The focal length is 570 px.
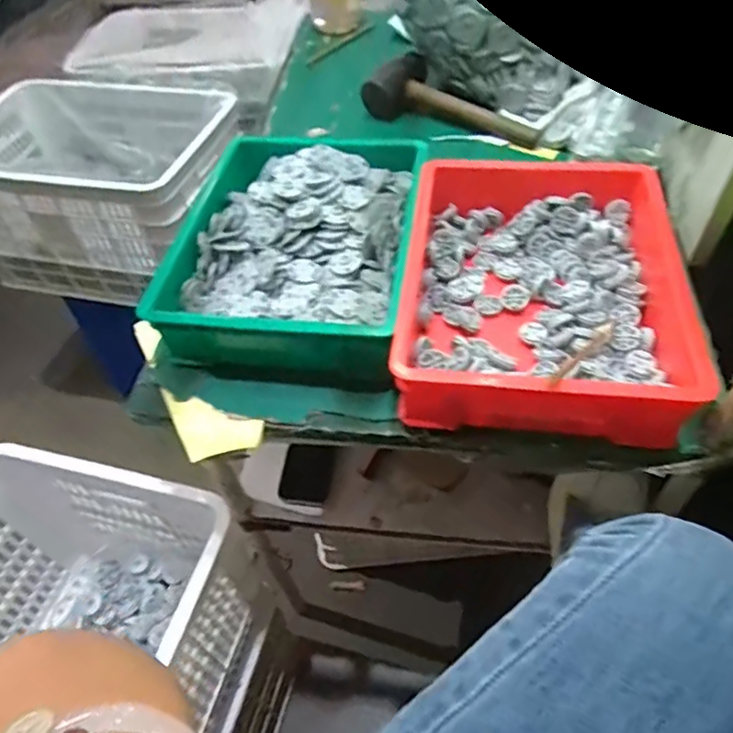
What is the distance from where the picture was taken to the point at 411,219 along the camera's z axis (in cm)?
68.8

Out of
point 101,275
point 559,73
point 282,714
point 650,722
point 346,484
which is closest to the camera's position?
point 650,722

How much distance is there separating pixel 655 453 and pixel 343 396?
32.7 centimetres

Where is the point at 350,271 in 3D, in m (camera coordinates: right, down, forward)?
(-0.020, -0.119, 0.716)

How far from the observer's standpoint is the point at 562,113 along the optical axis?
978 mm

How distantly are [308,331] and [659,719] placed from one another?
42.9 cm

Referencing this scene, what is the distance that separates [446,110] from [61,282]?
120.5cm

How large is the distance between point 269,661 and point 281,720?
236mm

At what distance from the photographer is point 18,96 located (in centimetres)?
176.4

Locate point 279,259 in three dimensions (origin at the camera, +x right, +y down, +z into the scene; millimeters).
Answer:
(-110, -136, 728)

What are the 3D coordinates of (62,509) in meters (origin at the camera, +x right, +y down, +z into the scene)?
(-0.510, 0.239, 0.961)

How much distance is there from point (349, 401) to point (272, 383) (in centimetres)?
10.4

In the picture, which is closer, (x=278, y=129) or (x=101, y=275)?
(x=278, y=129)

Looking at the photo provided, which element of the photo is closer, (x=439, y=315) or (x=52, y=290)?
(x=439, y=315)

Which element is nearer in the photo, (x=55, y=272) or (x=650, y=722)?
(x=650, y=722)

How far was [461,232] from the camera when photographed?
2.535 feet

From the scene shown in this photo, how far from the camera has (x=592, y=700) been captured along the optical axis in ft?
0.982

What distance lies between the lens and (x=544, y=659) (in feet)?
1.055

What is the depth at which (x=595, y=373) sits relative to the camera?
59.8 centimetres

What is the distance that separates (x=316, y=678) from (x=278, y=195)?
1.030m

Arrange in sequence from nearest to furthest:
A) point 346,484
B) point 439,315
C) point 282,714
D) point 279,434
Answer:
point 279,434 < point 439,315 < point 346,484 < point 282,714

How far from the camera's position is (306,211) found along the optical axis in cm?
74.6

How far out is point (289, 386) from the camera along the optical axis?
69.4cm
